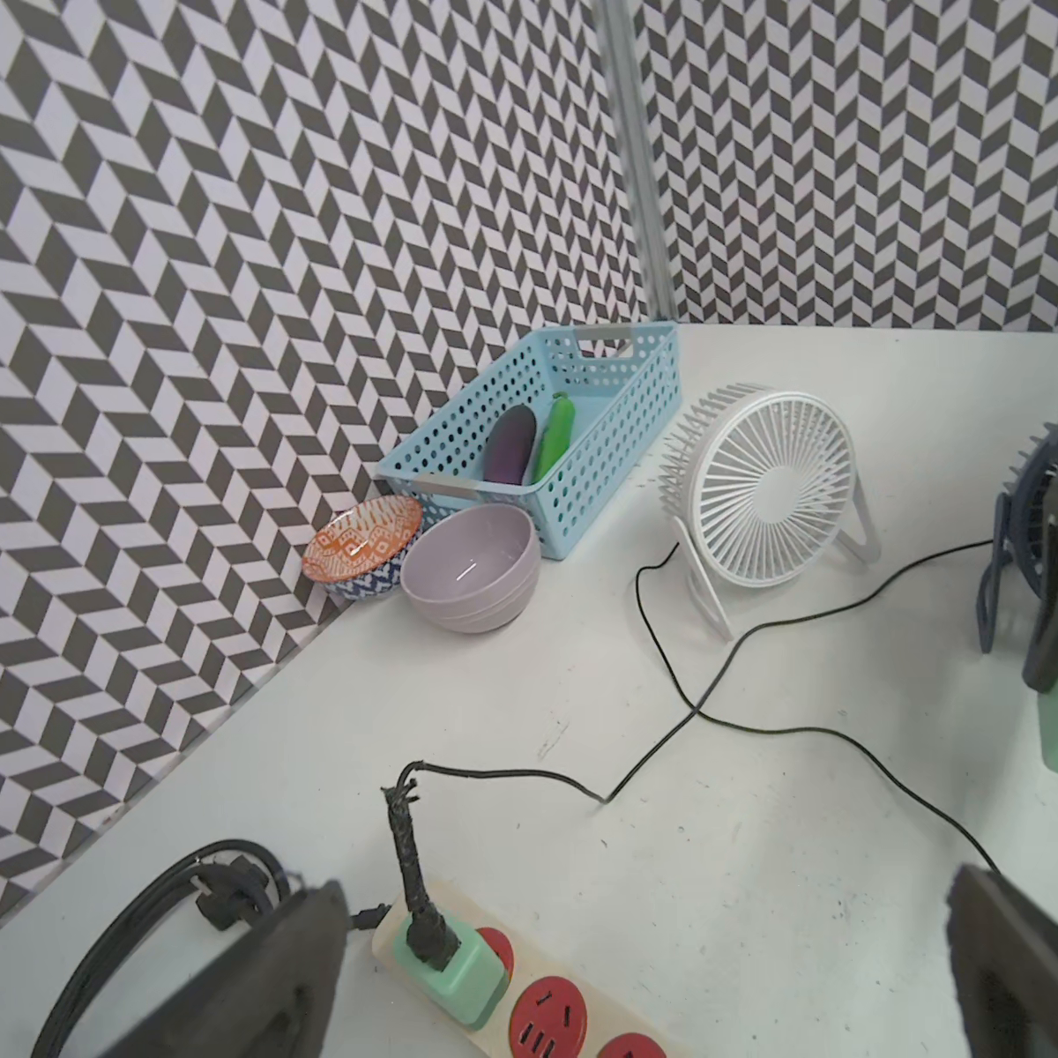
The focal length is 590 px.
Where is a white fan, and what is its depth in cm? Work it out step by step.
Location: (762, 475)
Opposite edges: (731, 385), (789, 578)
Size in pixels = √((789 − 731)² + (578 − 385)²) = 202 px
Actual size ≈ 13.4 cm
Distance = focal length × actual size ÷ size in pixels = 590 × 13.4 ÷ 202 = 39.1 cm
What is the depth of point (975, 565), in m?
0.41
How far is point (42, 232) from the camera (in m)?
0.40
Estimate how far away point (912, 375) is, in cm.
59.6
